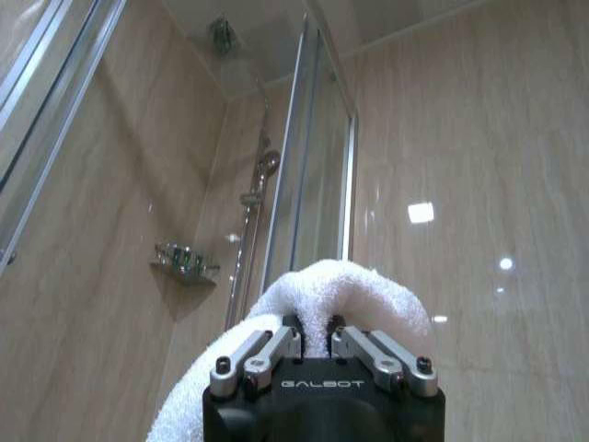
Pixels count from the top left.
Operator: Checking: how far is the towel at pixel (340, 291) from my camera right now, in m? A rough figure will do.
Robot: 0.20 m
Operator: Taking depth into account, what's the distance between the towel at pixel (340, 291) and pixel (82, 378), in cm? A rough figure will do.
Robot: 126 cm
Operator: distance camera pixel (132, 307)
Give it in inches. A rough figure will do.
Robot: 49 in
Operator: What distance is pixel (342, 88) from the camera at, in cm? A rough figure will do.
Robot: 123 cm
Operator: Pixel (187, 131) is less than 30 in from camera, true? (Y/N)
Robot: N
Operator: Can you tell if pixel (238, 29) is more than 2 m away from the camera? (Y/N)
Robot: N
